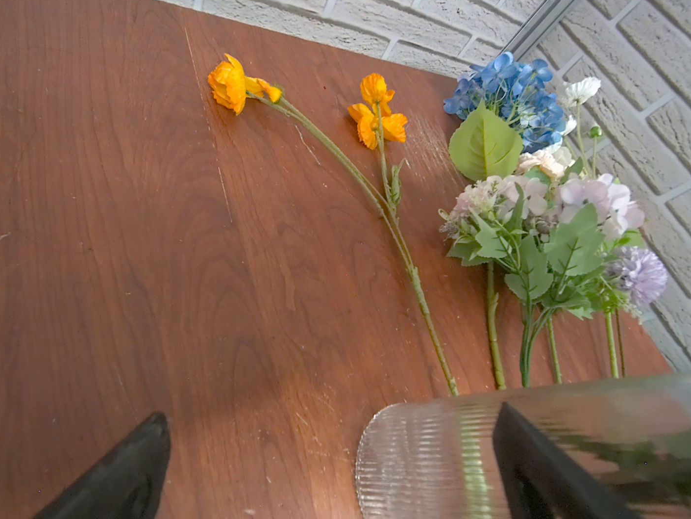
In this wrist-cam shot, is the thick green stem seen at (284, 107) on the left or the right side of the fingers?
Left, I think.
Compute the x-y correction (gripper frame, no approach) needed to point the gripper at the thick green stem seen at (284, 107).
Shift 0.056 meters to the left and 0.040 meters up.
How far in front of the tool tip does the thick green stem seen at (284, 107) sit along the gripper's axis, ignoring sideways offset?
I'd say 0.328 meters.
